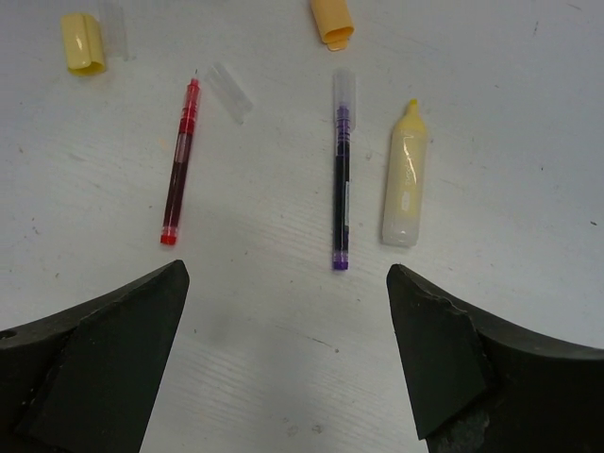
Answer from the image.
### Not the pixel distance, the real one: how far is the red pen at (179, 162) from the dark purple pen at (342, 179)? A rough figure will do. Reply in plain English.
About 4 inches apart.

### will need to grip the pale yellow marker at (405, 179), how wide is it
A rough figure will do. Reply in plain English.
Just about 1 inch.

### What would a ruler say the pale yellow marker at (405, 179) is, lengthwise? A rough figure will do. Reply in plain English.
Roughly 4 inches at its longest.

